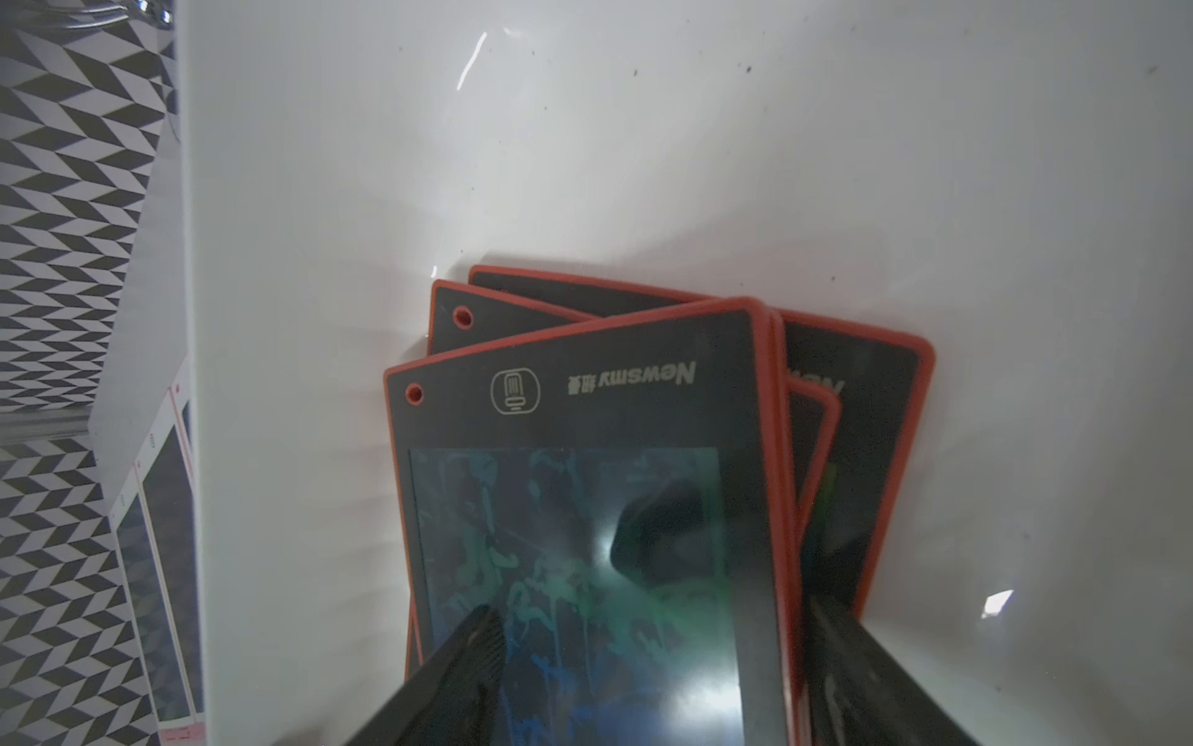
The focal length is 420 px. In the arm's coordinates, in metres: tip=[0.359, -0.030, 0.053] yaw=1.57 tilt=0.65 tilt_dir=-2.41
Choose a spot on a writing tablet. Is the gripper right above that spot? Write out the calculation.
Writing tablet: pixel (567, 549)
Going straight down, the gripper lands at: (618, 613)
Offset right in the image ~ -0.015 m
Offset up in the image ~ 0.012 m
Image right, in the arm's axes = (cos(yaw), sin(yaw)) = (cos(1.57), sin(1.57)) = (0.001, 1.000)
Image up, in the arm's axes = (-sin(yaw), cos(yaw)) = (-1.000, 0.001)
Move = offset right * image right + offset up * image up = -0.015 * (0.001, 1.000) + 0.012 * (-1.000, 0.001) = (-0.012, -0.015) m
New position = tip + move = (0.359, -0.030) + (-0.012, -0.015) = (0.347, -0.045) m
Distance to move = sqrt((-0.012)**2 + (-0.015)**2) = 0.019 m
Lined up (within 0.02 m)? 0.019 < 0.02, so yes
